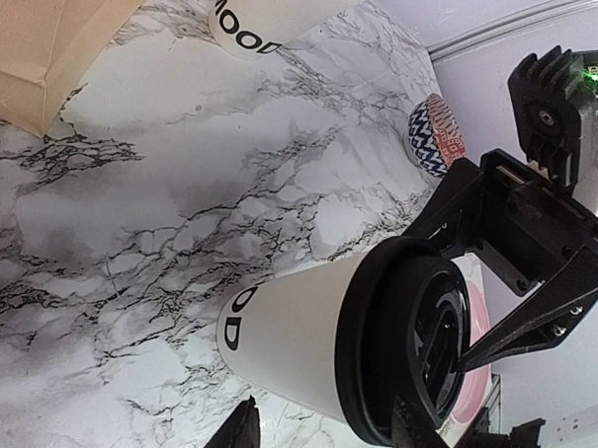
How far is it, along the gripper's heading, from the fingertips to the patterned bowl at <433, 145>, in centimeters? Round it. Approximately 30 cm.
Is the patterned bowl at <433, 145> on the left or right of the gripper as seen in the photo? Pretty sure it's right.
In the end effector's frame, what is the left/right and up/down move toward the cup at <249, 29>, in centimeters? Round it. Move 5 cm left and 14 cm up.
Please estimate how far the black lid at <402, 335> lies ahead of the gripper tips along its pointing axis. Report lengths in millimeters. Approximately 18 mm.
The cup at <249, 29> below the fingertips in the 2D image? No.
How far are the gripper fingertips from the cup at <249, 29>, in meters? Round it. Something like 0.23 m.
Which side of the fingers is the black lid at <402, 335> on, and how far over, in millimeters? That's 25 mm right.
